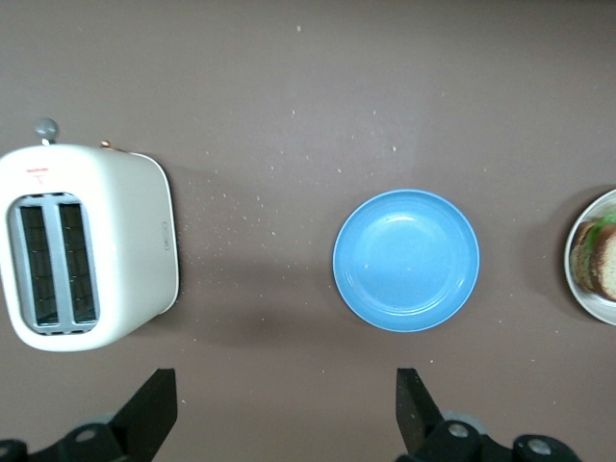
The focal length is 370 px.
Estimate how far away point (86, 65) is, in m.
0.518
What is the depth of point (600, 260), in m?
0.379
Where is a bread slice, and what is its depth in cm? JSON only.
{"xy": [580, 243], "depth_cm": 49.5}
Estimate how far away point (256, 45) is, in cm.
50.4
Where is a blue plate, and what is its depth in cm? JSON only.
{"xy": [407, 247], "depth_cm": 52.1}
